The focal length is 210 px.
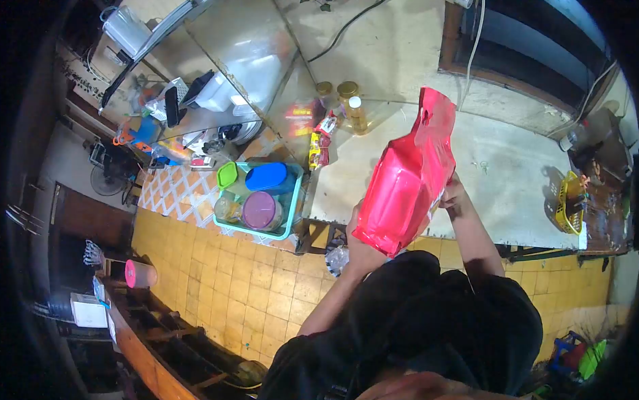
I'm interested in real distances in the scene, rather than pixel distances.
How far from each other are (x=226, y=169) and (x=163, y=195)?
78.5cm

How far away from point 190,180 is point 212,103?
0.67 meters

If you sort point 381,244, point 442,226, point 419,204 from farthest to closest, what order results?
point 442,226 > point 381,244 > point 419,204

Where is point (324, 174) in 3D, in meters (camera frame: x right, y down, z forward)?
(0.020, -0.098, 0.816)

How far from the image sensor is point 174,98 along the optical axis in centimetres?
63.3

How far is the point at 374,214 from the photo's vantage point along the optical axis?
0.839 feet

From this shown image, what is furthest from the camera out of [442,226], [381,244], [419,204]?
[442,226]

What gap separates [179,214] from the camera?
3.401ft

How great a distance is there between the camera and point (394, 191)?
22.4cm

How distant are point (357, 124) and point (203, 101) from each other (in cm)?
55.3

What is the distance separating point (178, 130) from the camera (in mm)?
837

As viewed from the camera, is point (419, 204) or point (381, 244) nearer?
point (419, 204)

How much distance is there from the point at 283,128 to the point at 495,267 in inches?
34.98

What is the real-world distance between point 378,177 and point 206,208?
3.247ft

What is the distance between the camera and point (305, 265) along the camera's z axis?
1.48 meters

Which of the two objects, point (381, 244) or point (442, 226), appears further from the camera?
point (442, 226)

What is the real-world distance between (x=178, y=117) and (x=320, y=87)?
2.018ft

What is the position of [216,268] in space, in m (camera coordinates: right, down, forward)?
(-0.967, 0.628, 1.709)

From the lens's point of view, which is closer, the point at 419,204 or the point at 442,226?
the point at 419,204

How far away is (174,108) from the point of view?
0.65m

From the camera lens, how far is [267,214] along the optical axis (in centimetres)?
74.5

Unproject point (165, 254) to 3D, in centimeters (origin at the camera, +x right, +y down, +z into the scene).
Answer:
(-199.0, 68.1, 208.2)

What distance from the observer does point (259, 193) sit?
2.467 ft
